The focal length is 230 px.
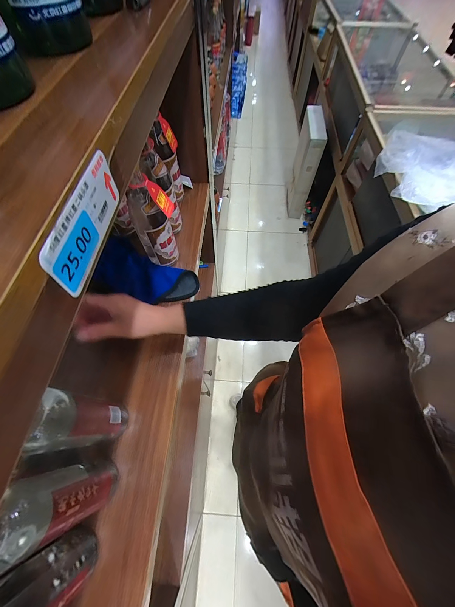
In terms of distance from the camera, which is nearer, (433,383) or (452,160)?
(433,383)

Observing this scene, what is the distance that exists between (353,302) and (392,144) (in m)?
1.00

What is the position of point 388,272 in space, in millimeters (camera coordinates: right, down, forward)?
(127, -24, 183)

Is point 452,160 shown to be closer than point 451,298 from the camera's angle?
No

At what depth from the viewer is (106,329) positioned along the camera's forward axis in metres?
0.35

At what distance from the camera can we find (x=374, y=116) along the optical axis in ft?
3.43

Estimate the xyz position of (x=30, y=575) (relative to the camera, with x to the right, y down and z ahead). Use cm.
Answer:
(-20.9, 28.8, 24.6)

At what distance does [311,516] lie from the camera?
0.17 metres

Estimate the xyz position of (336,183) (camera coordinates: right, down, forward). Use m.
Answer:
(0.598, -0.656, 1.279)

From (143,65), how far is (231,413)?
1268 mm

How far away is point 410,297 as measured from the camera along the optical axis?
6.64 inches

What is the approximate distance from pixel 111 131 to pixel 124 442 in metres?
0.41

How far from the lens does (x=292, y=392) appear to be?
0.750ft

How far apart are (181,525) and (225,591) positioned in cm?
60.5

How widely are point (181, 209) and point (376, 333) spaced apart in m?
0.59

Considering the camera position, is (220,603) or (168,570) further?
(220,603)

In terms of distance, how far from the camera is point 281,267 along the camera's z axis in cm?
167.2

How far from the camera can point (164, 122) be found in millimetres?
500

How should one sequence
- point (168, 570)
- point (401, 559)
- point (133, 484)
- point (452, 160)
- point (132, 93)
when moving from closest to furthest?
point (401, 559) < point (132, 93) < point (133, 484) < point (168, 570) < point (452, 160)

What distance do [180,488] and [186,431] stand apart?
141 mm

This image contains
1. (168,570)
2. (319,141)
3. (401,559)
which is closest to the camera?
(401,559)

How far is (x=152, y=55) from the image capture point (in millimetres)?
240

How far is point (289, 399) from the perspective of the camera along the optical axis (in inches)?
8.95
